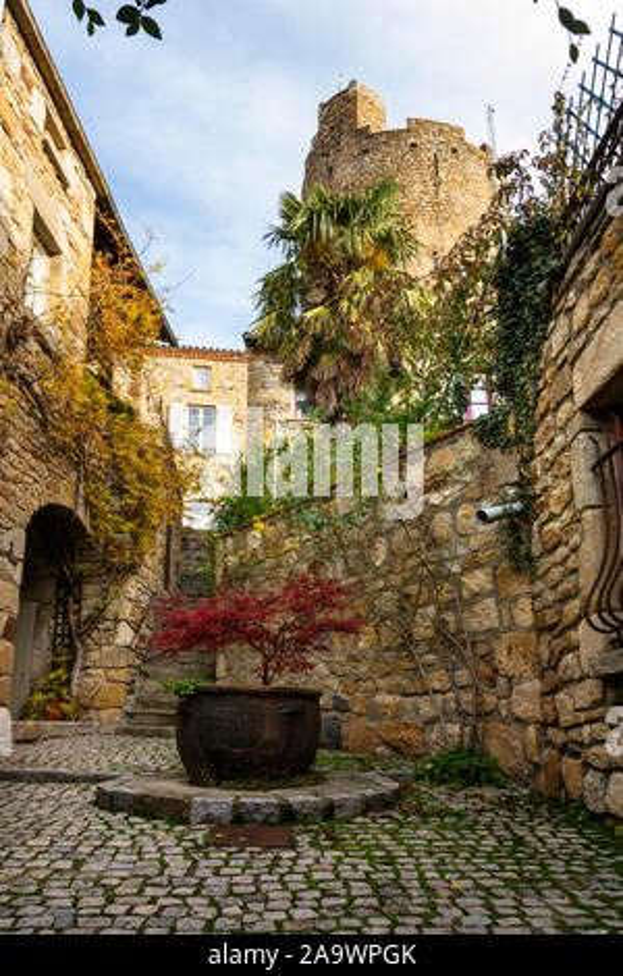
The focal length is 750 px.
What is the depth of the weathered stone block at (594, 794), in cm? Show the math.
Edge pixels: (596, 770), (594, 813)
Actual size ≈ 19.2 cm
Size in pixels = √((596 − 594)² + (813 − 770)²) = 43 px
Depth = focal length × actual size ÷ size in pixels = 750 × 19.2 ÷ 43 = 334.9 cm
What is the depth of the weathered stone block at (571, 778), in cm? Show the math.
Edge pixels: (571, 757), (571, 799)
Actual size ≈ 20.7 cm
Size in pixels = 799 − 757 = 42 px
Depth = focal length × actual size ÷ size in pixels = 750 × 20.7 ÷ 42 = 369.6 cm
